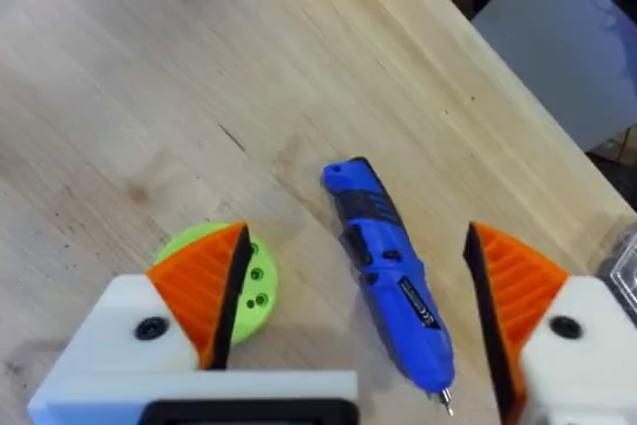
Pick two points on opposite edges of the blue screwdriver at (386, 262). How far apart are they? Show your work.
Real size: about 20.1 cm
Edge pixels: (346, 161), (438, 394)
Apparent size = sqrt((438 - 346)^2 + (394 - 161)^2) = 251 px
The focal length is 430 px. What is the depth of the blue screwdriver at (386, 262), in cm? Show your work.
Distance = focal length * real size / apparent size = 430 * 20.1 / 251 = 34.4 cm
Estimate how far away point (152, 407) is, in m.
0.091
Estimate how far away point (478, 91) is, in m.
0.491
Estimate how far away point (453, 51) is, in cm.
49.0
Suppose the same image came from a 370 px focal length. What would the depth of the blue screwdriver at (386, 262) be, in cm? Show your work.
Distance = focal length * real size / apparent size = 370 * 20.1 / 251 = 29.6 cm
